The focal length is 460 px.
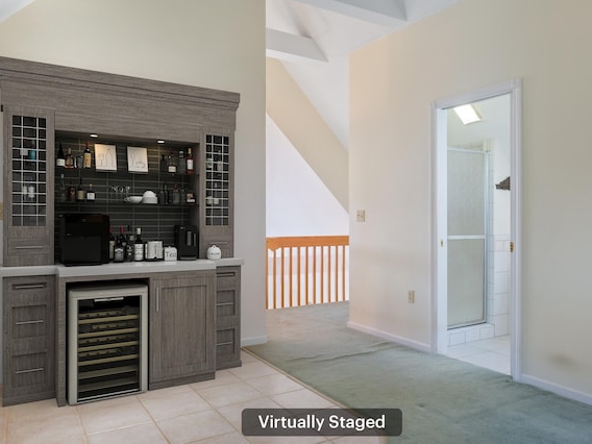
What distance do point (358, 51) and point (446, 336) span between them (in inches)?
121

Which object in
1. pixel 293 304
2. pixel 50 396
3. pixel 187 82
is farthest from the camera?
pixel 293 304

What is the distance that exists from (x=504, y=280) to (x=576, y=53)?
2.53m

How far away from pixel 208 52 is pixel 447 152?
8.05ft

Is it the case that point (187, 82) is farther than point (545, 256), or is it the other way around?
point (187, 82)

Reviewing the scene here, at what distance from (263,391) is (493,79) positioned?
9.57 ft

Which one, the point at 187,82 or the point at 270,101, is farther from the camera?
the point at 270,101

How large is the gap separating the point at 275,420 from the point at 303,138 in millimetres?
5161

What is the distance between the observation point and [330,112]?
683cm

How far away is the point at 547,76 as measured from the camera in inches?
126

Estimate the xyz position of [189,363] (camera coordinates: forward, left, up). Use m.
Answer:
(3.40, 0.78, -1.03)

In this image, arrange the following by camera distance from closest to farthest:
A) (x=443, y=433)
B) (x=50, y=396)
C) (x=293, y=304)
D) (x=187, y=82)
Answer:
(x=443, y=433) < (x=50, y=396) < (x=187, y=82) < (x=293, y=304)

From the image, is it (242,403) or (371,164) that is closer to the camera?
(242,403)

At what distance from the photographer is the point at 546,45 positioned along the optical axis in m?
3.20

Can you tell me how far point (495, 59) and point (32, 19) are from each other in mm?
3507

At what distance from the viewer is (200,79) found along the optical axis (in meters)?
4.14

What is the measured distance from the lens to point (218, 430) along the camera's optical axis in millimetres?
2633

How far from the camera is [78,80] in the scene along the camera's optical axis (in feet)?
10.7

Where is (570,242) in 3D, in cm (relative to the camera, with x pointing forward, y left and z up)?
(306, -184, -14)

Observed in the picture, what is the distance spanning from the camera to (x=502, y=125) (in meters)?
4.68

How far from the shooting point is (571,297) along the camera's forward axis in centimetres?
306

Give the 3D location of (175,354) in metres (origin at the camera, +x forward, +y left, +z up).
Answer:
(3.35, 0.87, -0.96)

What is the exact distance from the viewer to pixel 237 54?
4.34 m
